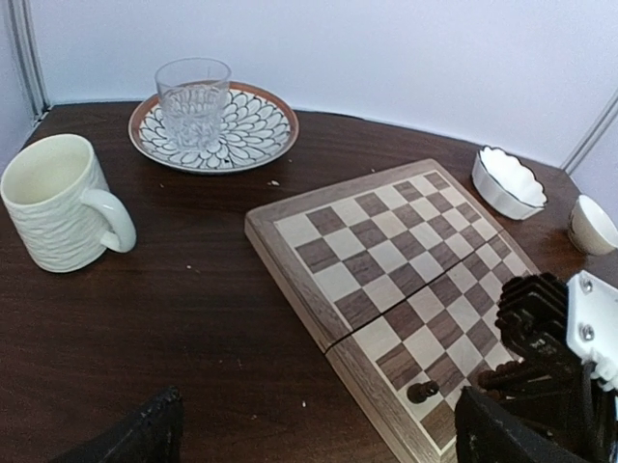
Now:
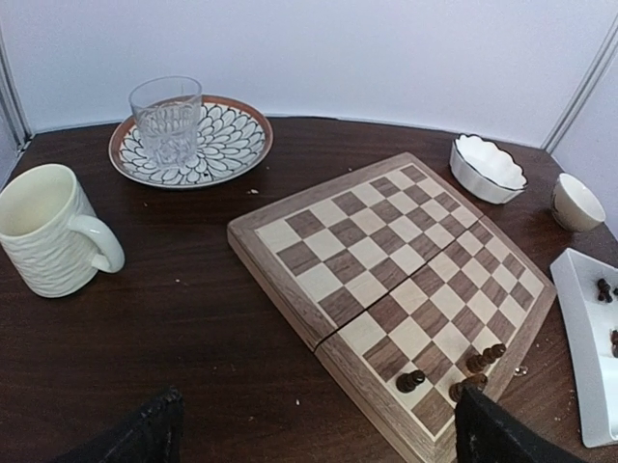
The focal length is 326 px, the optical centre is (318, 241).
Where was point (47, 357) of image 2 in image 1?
[45, 333]
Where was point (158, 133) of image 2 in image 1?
[181, 114]
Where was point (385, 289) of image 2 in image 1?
[403, 295]
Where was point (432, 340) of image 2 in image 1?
[445, 351]
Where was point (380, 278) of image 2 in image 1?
[399, 283]
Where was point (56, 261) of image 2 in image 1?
[64, 235]
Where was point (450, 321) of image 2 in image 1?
[465, 334]
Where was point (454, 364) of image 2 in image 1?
[466, 377]
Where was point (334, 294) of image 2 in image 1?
[351, 295]
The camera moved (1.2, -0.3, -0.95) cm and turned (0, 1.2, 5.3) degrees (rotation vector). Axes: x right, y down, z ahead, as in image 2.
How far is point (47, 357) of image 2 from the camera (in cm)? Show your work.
In image 1: (45, 333)
Lens distortion: too large to triangulate
Depth by eye ≈ 20.2 cm
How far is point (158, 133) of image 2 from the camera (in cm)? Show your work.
In image 1: (181, 114)
Lens distortion: too large to triangulate
Depth by eye ≈ 31.0 cm
